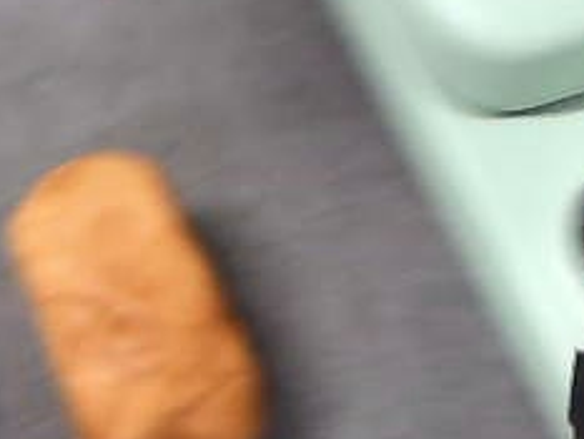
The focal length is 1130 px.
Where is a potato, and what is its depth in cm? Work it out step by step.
Position in the image: (139, 317)
Opposite edges: (47, 355), (226, 291)
Size in pixels = √((226 - 47)² + (355 - 291)²) = 190 px
Actual size ≈ 5.0 cm
Distance = focal length × actual size / size in pixels = 1130 × 5.0 / 190 = 29.7 cm
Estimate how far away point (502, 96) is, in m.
0.309
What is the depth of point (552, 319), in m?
0.291
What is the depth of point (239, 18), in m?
0.396
